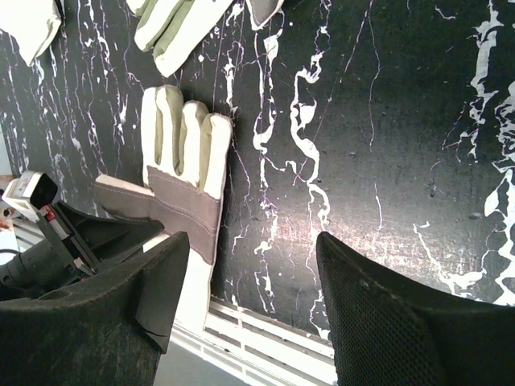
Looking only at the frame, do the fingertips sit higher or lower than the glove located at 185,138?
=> Lower.
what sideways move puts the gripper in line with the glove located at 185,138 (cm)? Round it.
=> Left by 7 cm.
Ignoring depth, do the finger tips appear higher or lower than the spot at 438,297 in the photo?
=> Higher.
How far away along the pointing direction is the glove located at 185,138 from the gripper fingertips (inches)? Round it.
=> 7 in.
